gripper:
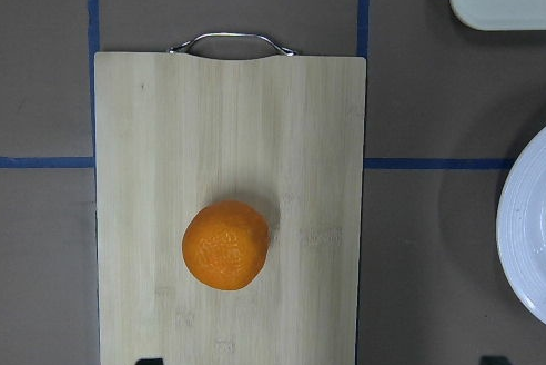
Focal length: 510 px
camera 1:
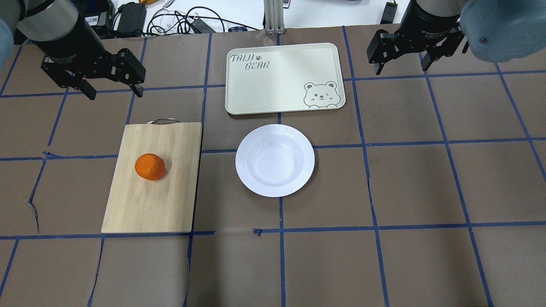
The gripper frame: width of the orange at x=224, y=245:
7 centimeters
